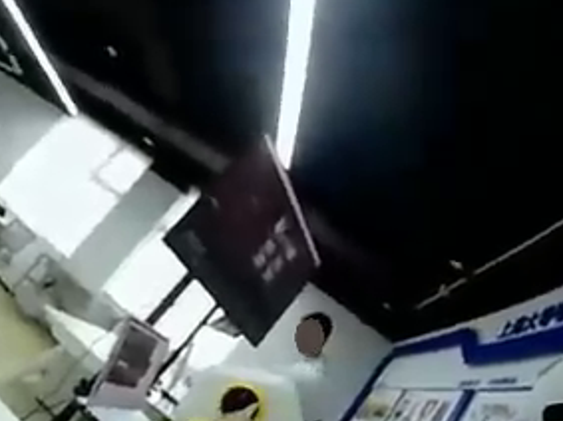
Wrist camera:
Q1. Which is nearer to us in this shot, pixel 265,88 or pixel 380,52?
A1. pixel 380,52

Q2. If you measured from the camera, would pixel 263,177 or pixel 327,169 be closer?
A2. pixel 263,177

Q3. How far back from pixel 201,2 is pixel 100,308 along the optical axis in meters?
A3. 1.89 metres

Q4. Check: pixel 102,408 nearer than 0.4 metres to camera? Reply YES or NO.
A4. NO

